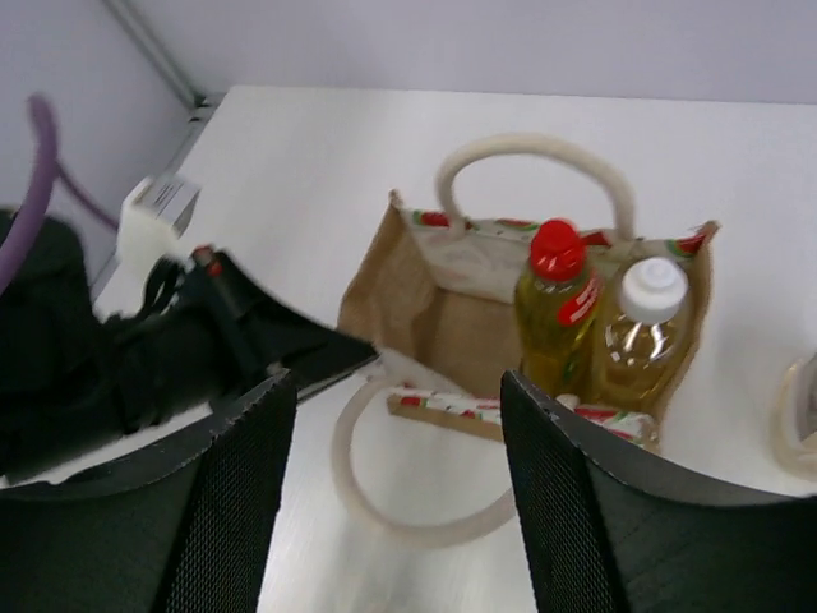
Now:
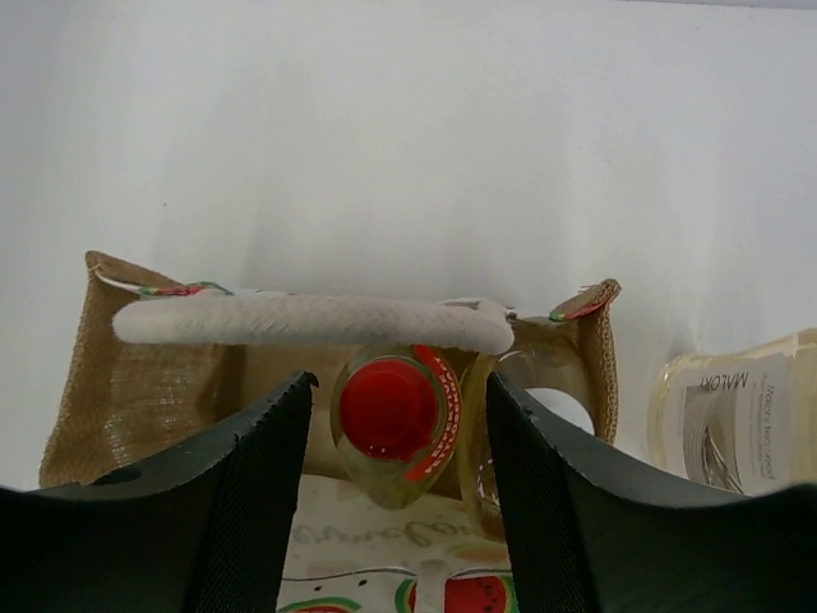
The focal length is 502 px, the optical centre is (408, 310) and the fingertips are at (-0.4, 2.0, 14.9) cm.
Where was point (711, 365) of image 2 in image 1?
out of view
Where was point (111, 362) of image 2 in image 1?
[382, 263]
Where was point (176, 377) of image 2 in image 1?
[404, 296]
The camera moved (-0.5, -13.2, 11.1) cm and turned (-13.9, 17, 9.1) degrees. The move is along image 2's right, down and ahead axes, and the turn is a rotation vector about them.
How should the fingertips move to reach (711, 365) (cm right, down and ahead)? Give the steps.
Same point in image 1: out of view, so can't triangulate
Estimated depth ≈ 27.6 cm
Right of the camera ≈ 16.9 cm
Down from the camera ≈ 3.1 cm
From the fingertips = (right, down, depth) - fingertips = (16.9, 3.1, 27.6) - (-0.4, 2.0, 14.9) = (17.3, 1.1, 12.7) cm
Would the fingertips close on that exact spot? no
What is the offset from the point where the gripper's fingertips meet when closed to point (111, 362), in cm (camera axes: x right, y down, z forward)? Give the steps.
Same point in image 1: (382, 263)
Lens distortion: small
Without the rotation = (382, 263) rotated by (13.9, -17, -9.1) degrees = (201, 145)
Parallax in y = 145 - 362 = -217 px
Pixels from centre = 145 - 310 = -165 px
Depth = (focal length · move down - pixels from centre · move ahead) / parallax = (502 · (-13.2) - (-165) · 11.1) / (-217) = (-6626.4 - (-1831.5)) / (-217) = -4794.9 / (-217) = 22.1 cm
Right of the camera = (x - centre x) · depth / focal length = (111 - 408) · 22.1 / 502 = -13.1 cm
Down from the camera = (y - centre y) · depth / focal length = (362 - 310) · 22.1 / 502 = 2.3 cm
From the fingertips = (right, down, depth) - fingertips = (-13.1, 2.3, 22.1) - (-0.4, 2.0, 14.9) = (-12.7, 0.3, 7.2) cm
Would the fingertips close on that exact spot? no
